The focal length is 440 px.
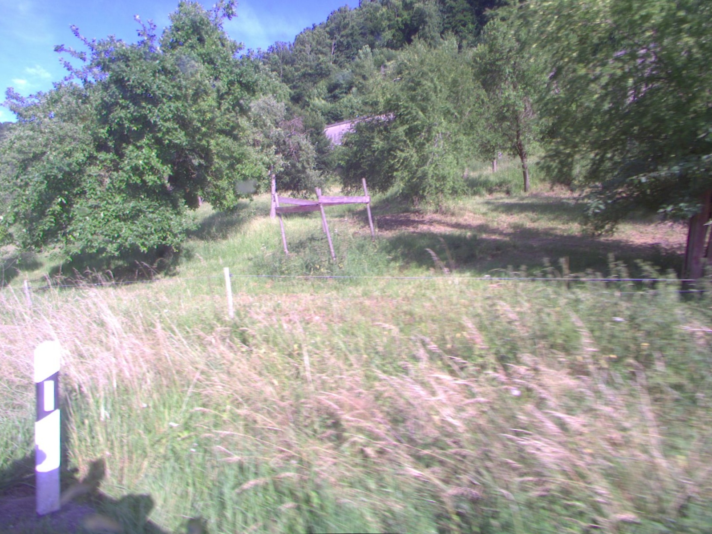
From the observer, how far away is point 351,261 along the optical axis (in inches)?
396

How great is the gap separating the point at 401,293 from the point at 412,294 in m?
0.30

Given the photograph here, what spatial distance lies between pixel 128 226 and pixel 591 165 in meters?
10.7

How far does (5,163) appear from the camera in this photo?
1151 centimetres

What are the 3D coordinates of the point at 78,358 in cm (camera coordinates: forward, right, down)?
(552, -354, 112)

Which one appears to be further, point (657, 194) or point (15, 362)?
point (657, 194)

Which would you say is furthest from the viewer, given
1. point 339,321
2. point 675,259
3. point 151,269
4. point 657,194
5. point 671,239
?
point 151,269

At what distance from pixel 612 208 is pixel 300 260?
20.8 ft

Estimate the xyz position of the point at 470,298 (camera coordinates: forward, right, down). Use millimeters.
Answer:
(7039, 1844, 492)

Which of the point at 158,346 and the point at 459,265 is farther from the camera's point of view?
the point at 459,265

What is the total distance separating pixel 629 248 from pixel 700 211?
5140 millimetres

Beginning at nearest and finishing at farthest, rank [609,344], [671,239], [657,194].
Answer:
[609,344] → [657,194] → [671,239]

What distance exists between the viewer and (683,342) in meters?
3.37

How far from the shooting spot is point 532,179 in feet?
82.4

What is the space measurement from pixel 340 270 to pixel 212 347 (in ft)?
14.6

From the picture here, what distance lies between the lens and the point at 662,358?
3.45m

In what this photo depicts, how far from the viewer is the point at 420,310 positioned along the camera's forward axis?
6527 mm

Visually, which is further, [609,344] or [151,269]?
[151,269]

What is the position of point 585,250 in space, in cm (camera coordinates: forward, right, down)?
(1049, 548, -38)

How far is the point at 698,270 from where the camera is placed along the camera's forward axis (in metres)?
7.05

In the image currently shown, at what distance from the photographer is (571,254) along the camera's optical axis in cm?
1016

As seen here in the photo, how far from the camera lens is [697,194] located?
6452 millimetres

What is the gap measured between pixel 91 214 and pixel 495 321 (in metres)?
10.7
